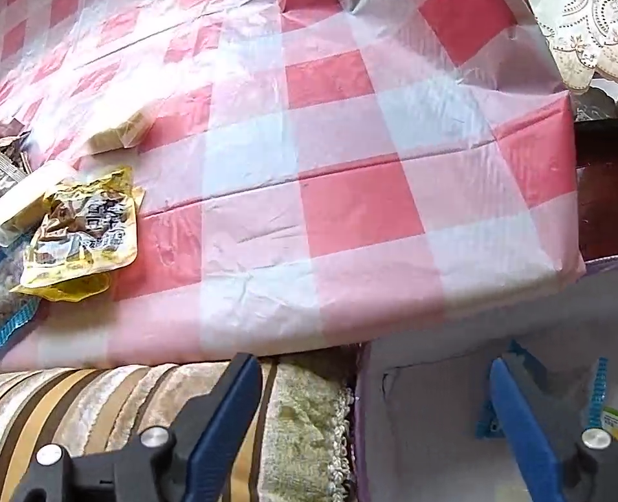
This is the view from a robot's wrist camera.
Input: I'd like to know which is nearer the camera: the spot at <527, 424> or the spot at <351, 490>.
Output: the spot at <527, 424>
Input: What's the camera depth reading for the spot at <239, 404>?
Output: 0.098 metres
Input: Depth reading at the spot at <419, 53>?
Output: 0.240 metres
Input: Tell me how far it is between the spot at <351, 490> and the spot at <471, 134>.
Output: 0.192 metres
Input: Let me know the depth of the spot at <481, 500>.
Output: 0.222 metres
